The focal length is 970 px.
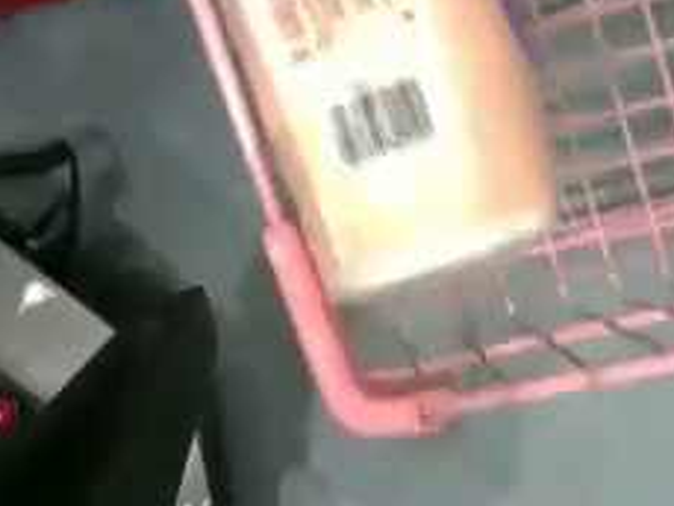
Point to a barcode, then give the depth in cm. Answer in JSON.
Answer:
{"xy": [378, 125], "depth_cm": 28.9}

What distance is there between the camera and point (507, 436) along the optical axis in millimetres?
1051

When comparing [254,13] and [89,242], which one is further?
[89,242]

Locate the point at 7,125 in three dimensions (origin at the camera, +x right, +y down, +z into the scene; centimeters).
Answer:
(-33.0, -12.6, 108.1)

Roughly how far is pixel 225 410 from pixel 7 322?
29.7 cm

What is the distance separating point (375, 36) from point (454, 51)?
2.3cm

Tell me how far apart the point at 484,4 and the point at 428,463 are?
840 millimetres

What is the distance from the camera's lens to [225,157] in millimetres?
1054

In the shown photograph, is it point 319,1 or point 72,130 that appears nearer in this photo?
point 319,1

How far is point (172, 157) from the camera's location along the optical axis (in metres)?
1.06

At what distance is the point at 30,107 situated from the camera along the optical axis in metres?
1.07

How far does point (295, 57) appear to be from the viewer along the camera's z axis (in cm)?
29.6

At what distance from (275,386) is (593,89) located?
46.6 centimetres

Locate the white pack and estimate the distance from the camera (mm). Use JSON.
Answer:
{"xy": [357, 4], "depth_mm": 288}

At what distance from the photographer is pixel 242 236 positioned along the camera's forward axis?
1.06 metres

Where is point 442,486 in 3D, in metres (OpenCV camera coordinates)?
(0.119, 0.266, 1.074)

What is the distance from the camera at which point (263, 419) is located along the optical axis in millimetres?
1093

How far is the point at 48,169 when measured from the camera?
0.97 metres
